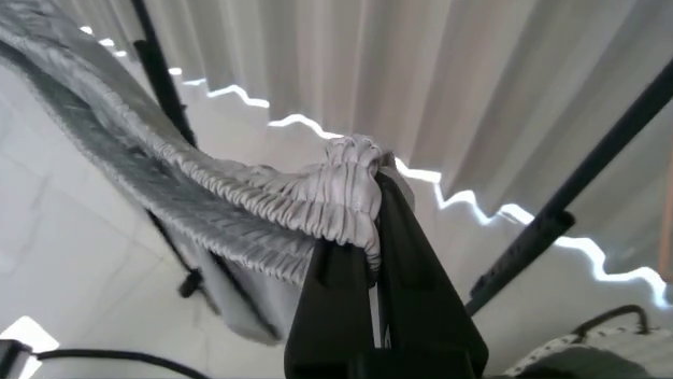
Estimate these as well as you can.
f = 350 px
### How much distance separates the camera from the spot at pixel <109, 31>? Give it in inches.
72.8 in.

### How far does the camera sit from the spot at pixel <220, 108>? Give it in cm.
169.6 cm.

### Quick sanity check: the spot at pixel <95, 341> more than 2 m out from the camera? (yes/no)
No.

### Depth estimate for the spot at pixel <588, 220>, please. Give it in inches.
46.7 in.

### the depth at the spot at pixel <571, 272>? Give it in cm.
122.6 cm.

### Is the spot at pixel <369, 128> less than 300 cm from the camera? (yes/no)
Yes.

